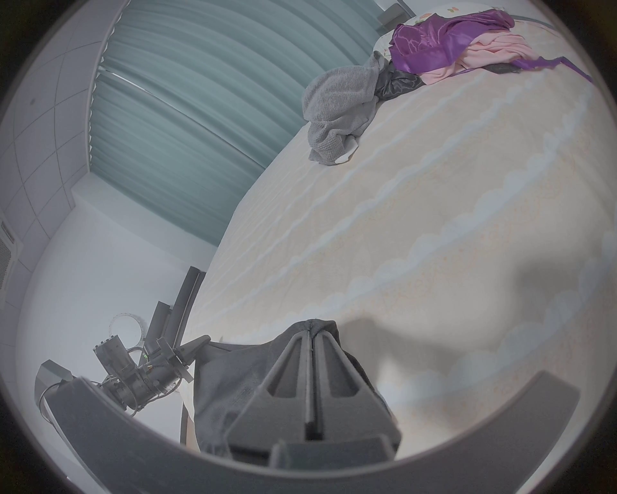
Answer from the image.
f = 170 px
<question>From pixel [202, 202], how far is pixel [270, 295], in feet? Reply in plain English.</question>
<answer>About 7.1 ft apart.</answer>
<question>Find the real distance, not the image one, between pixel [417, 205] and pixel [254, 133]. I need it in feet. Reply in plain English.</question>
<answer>I'd say 5.2 ft.</answer>
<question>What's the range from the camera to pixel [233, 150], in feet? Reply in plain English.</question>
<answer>Maybe 4.5 ft.</answer>
